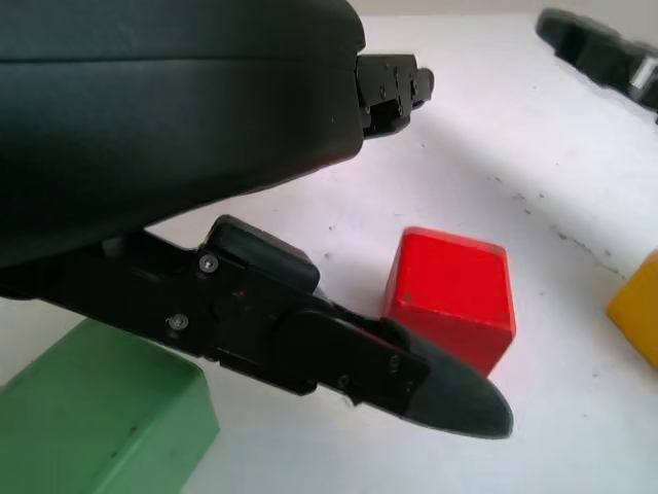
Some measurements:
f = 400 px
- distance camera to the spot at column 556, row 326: 8.4 inches
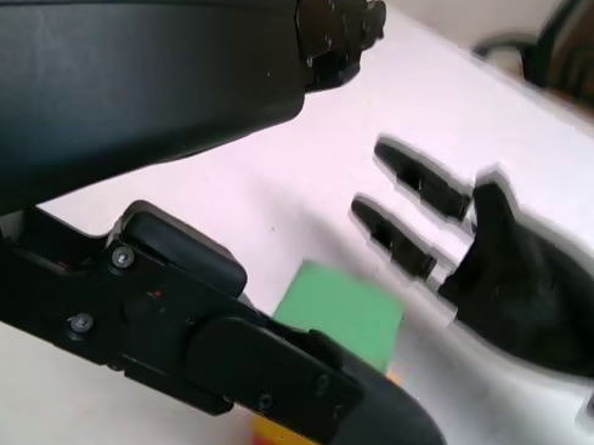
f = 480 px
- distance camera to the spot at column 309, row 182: 17.9 inches
